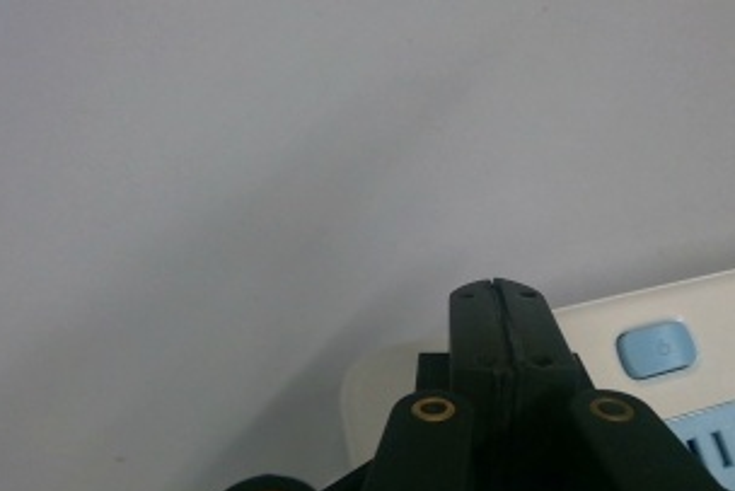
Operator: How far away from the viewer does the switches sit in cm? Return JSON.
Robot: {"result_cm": 12.7}
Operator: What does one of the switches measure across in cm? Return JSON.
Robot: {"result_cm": 1.2}
